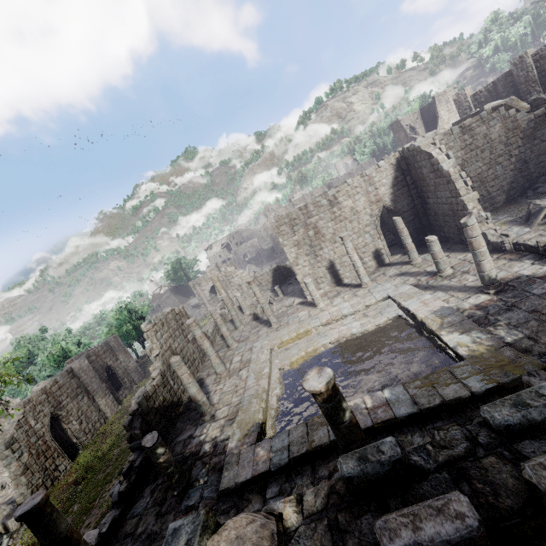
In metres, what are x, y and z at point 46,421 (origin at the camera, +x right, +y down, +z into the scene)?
(-16.50, 10.78, 19.89)

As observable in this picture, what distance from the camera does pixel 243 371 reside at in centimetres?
1588

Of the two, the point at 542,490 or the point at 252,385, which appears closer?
the point at 542,490

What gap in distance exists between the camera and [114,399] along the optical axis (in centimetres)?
2556

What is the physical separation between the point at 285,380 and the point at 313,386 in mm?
9419

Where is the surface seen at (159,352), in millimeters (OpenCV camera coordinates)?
(-6709, 4734, 16203)

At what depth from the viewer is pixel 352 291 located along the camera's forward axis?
19.0 meters

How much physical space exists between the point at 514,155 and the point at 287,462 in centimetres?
2398

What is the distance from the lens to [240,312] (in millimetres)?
28422

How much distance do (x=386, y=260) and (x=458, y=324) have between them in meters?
11.4

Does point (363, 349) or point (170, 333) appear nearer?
point (363, 349)

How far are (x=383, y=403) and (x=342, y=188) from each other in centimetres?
1565

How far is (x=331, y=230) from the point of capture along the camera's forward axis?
20688 mm

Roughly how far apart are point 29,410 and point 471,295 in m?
28.1

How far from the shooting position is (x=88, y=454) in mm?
18703

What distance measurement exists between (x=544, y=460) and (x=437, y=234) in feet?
67.9

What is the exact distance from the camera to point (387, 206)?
20188mm

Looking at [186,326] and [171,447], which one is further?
[186,326]

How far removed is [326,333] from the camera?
15.6 meters

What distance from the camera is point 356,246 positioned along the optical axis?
20859 millimetres

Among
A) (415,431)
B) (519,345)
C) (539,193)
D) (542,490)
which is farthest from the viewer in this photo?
(539,193)

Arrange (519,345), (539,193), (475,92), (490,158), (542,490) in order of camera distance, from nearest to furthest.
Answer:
(542,490), (519,345), (539,193), (490,158), (475,92)

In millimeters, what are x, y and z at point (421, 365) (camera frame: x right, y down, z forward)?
(5371, 3359, 9906)
